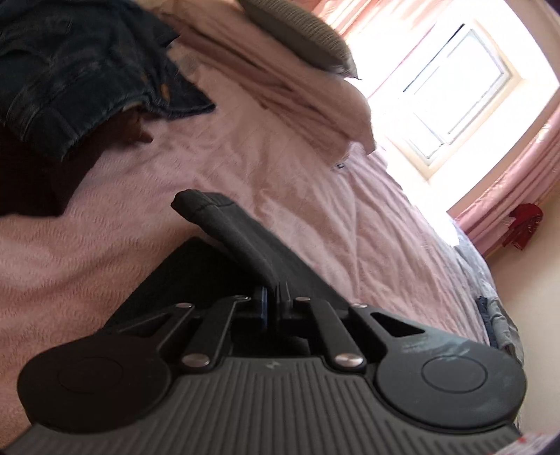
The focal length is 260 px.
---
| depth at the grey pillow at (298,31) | 559 millimeters |
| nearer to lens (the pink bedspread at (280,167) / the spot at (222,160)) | The spot at (222,160) |
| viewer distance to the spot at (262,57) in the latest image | 581 millimeters |
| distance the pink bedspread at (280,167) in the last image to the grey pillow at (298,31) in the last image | 433 millimeters |
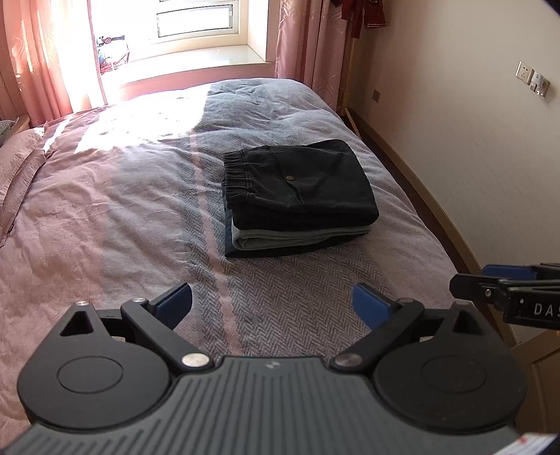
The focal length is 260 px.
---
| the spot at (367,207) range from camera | 494 millimeters |
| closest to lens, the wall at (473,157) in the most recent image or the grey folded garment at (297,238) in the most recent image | The grey folded garment |
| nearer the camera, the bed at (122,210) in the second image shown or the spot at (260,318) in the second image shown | The spot at (260,318) in the second image shown |
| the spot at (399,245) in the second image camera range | 554 millimeters |
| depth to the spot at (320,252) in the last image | 557 millimeters |
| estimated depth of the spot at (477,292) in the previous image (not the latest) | 801 millimeters |
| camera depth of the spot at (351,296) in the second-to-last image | 342 millimeters |
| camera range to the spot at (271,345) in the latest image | 419 millimeters |
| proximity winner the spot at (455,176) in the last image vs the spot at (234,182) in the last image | The spot at (234,182) in the last image |
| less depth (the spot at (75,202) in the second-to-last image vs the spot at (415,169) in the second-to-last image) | The spot at (75,202) in the second-to-last image |
